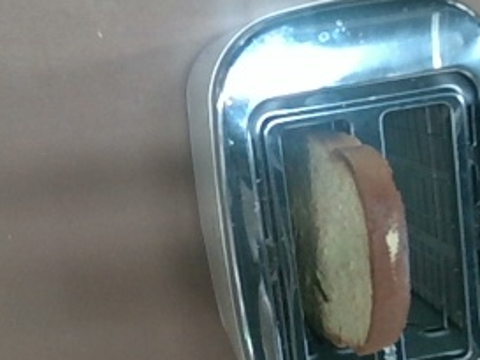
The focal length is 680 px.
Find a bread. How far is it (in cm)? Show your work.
Pixel: (349, 213)
Edges: (339, 133), (363, 351)
Size in the image = sqrt((363 - 339)**2 + (351 - 133)**2) = 219 px
Actual size ~ 10.6 cm
Distance = focal length * actual size / size in the image = 680 * 10.6 / 219 = 32.9 cm
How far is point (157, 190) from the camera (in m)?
0.531
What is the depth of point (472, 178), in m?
0.356
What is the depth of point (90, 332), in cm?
54.5
